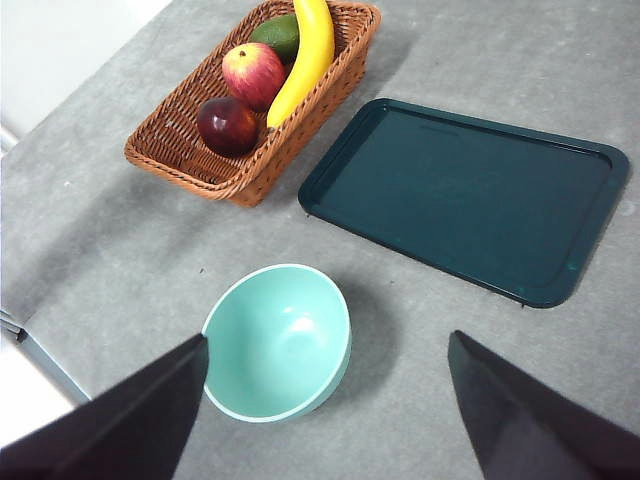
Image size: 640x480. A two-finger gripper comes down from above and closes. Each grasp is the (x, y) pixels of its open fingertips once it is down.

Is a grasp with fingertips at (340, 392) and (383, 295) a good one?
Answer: No

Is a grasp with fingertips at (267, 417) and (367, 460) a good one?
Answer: No

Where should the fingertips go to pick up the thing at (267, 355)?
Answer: [[297, 354], [340, 266]]

